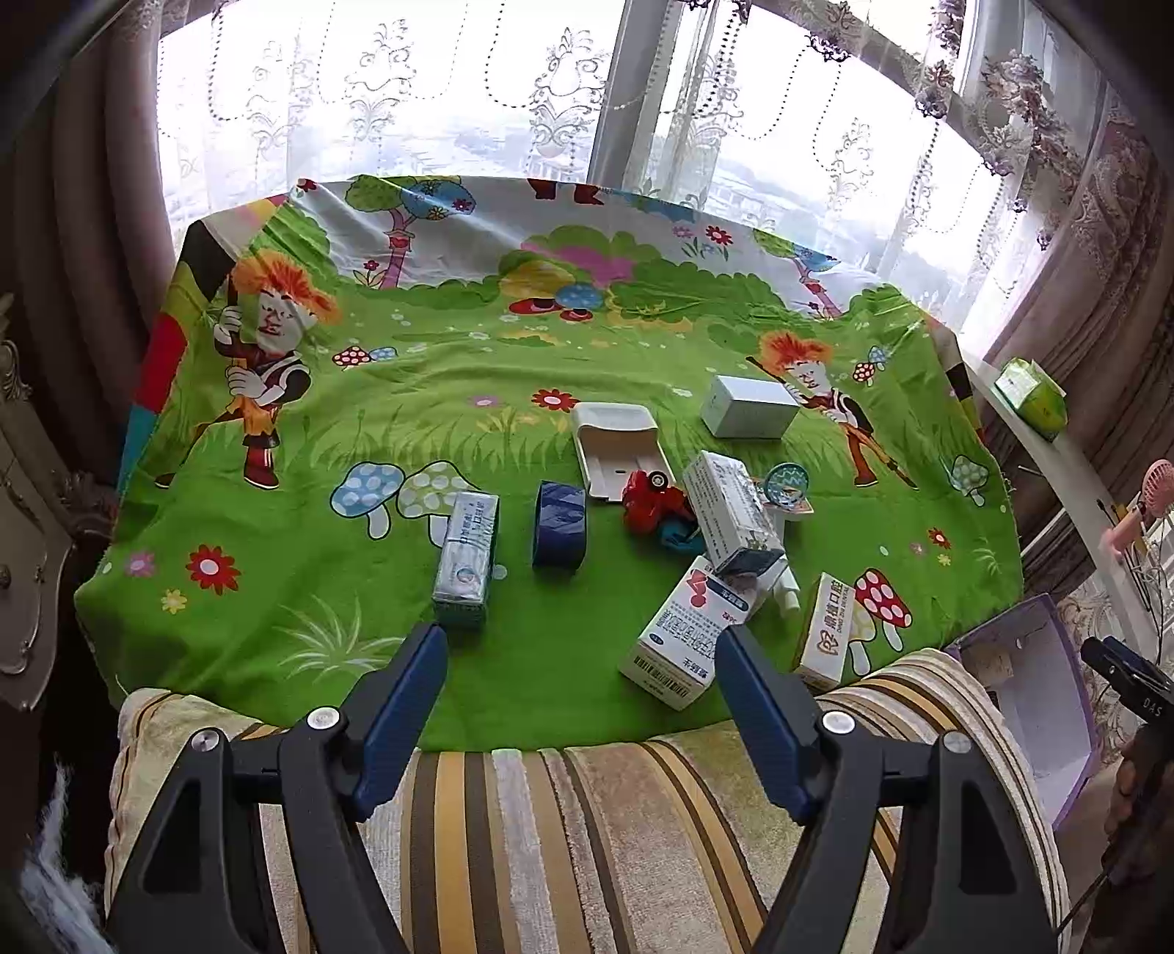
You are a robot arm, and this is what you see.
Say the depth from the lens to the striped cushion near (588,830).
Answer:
The range from the camera to the striped cushion near (588,830) is 12.4 cm.
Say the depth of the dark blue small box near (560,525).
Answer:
The range from the camera to the dark blue small box near (560,525) is 25.7 cm.
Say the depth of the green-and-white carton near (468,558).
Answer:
The range from the camera to the green-and-white carton near (468,558) is 22.2 cm.
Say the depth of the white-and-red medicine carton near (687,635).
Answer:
The range from the camera to the white-and-red medicine carton near (687,635) is 20.6 cm.
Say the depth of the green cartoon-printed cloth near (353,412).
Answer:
The range from the camera to the green cartoon-printed cloth near (353,412) is 32.2 cm.
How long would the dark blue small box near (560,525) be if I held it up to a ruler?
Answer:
The estimated length of the dark blue small box near (560,525) is 5.4 cm.
